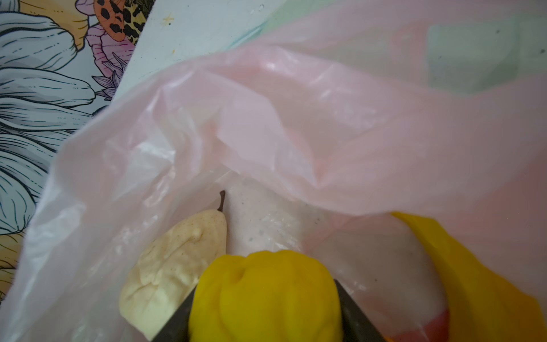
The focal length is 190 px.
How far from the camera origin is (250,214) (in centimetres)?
16.6

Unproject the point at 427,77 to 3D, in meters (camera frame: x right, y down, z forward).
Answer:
(0.110, -0.067, 0.131)

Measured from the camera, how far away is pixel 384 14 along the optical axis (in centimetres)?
14.9

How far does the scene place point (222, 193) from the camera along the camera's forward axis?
0.172 m

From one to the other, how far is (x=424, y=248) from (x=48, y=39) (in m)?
0.473

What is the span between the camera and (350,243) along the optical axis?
0.136 metres

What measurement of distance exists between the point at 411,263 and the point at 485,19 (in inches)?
6.09

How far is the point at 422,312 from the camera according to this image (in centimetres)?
11.6

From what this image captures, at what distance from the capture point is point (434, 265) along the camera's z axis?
11.6 centimetres

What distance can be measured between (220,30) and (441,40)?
20.4cm

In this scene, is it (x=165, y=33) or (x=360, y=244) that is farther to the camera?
(x=165, y=33)

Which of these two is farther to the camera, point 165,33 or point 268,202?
point 165,33

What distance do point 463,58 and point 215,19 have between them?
0.236 meters

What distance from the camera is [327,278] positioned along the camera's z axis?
0.248 ft

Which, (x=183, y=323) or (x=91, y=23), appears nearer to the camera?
(x=183, y=323)

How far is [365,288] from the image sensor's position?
0.129m

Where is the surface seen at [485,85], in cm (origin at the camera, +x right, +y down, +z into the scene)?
(13.5, -5.6, 12.0)

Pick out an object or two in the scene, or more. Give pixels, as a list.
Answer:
- lemon (266,311)
